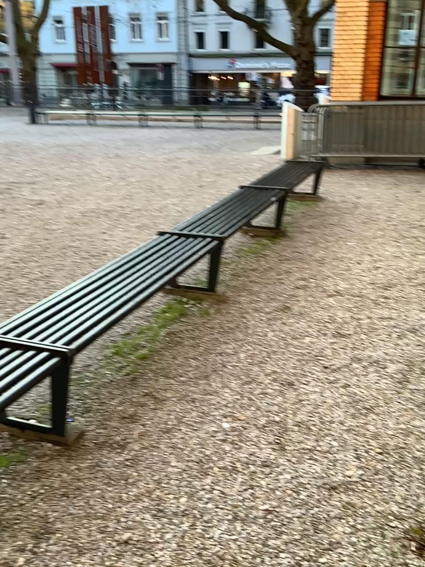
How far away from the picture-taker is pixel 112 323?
158 inches

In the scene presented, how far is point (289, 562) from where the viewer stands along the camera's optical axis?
2.02 meters

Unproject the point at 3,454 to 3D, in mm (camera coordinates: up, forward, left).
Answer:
(-767, 2645, 940)

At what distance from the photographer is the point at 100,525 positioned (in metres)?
2.20

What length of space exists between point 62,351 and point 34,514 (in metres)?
0.71

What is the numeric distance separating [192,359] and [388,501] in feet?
4.89

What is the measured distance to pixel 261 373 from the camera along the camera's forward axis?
3.32 m

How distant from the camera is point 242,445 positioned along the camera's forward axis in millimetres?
2682

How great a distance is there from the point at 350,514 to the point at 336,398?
0.87m

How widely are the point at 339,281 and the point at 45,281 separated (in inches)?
93.1

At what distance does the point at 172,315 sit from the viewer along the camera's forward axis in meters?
4.14

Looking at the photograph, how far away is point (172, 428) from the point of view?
2.82m

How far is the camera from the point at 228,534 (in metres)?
2.15

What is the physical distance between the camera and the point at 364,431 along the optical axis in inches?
109

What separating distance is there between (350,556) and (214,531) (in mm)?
492

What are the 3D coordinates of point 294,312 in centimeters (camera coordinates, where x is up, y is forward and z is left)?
(-21, 417, -59)

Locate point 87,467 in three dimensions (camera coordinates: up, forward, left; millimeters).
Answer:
(-800, 2546, 545)
